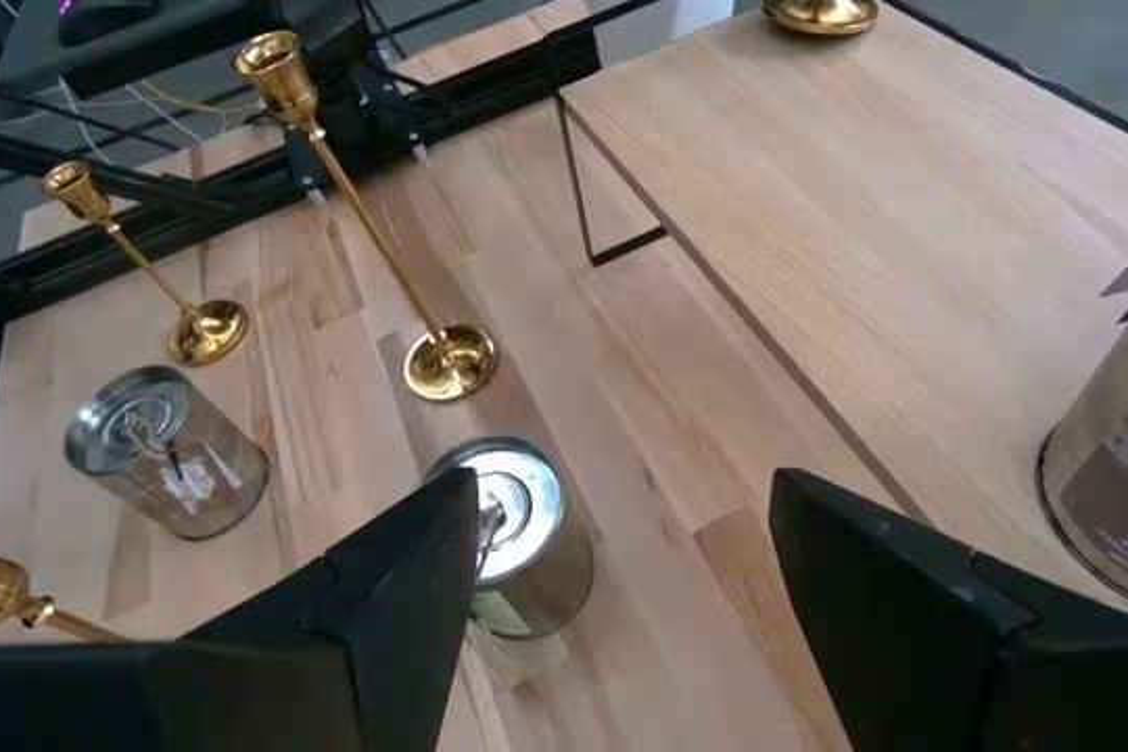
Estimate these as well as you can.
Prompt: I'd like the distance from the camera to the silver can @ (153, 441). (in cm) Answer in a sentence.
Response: The z-distance from the camera to the silver can @ (153, 441) is 38 cm.

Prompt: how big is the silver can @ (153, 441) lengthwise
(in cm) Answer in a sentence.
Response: End to end, the silver can @ (153, 441) spans about 11 cm.

